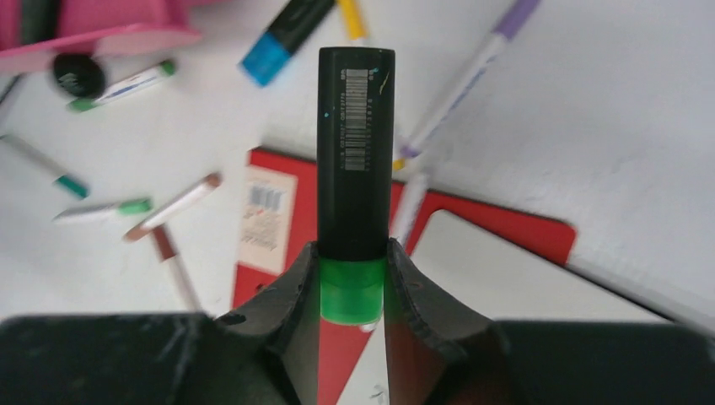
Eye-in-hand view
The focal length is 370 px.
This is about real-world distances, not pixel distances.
1. Please estimate how far point column 644, row 94 lies from point column 537, row 106. A rough figure will do.
roughly 0.06 metres
2. Give me the depth of point column 609, row 104. A rough figure will do.
Its depth is about 0.21 metres.
3. distance from camera to point column 644, row 94? A rough figure will do.
Around 0.21 metres.
4. Find the depth of point column 462, row 242. A rough figure will do.
About 0.24 metres.
5. What depth would a depth sensor at the camera report for point column 170, row 215? A rough figure will do.
Its depth is about 0.33 metres.
6. From where this photo was taken, how far away is point column 518, row 17? A rough figure will do.
Around 0.21 metres.
7. What's the distance from my viewpoint to point column 613, row 293? A rough figure will do.
Close to 0.23 metres.
